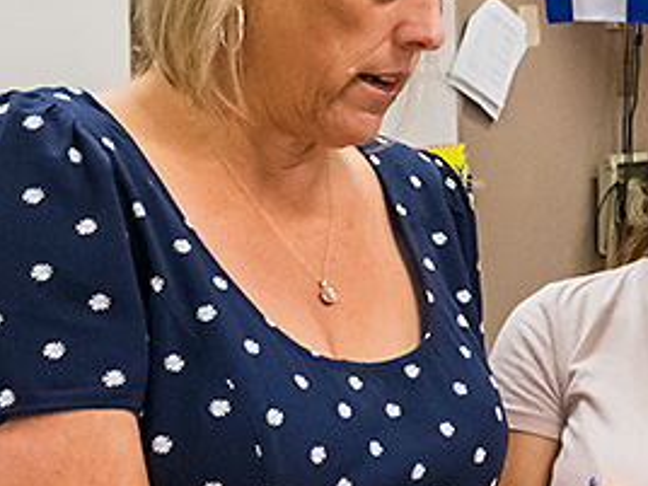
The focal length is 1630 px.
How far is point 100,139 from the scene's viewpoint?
41.5 inches

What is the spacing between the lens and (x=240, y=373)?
105 centimetres

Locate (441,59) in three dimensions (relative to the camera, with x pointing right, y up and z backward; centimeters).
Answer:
(34, 53, -472)

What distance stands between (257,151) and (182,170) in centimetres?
7

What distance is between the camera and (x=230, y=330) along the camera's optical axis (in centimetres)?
106

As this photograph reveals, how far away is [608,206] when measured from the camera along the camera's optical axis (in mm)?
5174

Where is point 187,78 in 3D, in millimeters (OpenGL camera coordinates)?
(-91, 110, -1109)

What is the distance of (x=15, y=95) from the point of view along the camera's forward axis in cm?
106

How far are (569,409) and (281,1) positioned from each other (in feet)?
2.21

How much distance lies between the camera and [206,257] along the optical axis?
1076mm

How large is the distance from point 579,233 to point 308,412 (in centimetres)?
420

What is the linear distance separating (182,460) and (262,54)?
0.92 ft

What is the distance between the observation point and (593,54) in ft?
17.0

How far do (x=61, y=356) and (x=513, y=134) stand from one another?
13.5 feet

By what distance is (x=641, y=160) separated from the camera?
5.24 m

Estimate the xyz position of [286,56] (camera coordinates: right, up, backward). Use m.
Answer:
(-0.02, 0.13, -1.11)

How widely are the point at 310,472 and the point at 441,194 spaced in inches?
14.4

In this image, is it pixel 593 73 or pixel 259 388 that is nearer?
pixel 259 388

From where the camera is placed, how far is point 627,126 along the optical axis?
5.27m
